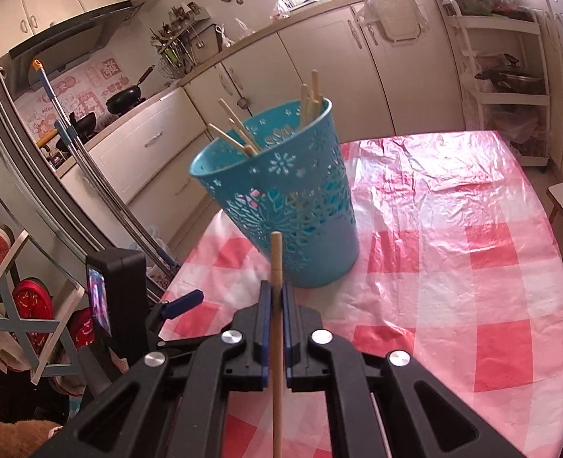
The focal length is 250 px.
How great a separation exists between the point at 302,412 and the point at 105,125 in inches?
76.66

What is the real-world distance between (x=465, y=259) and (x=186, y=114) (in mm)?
1530

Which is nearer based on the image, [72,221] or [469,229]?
[469,229]

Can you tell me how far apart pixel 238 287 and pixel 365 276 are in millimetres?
154

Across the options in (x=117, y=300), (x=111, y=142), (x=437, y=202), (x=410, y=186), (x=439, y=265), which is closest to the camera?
(x=117, y=300)

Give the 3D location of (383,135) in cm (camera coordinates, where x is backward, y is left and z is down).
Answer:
(-108.2, -50.6, -45.9)

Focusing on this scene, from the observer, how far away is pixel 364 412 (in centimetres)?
4.6

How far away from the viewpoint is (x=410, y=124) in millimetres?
977

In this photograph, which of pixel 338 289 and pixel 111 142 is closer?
pixel 338 289

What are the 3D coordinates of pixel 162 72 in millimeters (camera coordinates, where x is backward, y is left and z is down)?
(-1597, 999, -1317)

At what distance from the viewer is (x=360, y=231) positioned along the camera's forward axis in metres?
0.279

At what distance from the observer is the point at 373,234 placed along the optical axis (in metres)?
0.266

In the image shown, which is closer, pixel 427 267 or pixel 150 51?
pixel 427 267

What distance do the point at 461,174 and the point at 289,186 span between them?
256mm

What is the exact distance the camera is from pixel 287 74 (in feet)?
3.383

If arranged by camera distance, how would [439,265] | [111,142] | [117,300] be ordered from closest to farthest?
[117,300] < [439,265] < [111,142]

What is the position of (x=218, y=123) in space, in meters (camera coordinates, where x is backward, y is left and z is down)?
(-1.406, 0.388, -0.654)

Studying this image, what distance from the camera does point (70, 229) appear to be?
37.9 centimetres

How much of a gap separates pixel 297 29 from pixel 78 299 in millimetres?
1226

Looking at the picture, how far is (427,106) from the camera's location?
0.864 metres

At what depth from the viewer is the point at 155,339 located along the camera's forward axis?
14.6 cm

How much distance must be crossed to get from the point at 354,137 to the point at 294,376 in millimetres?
1270

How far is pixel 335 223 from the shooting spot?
20.3 centimetres
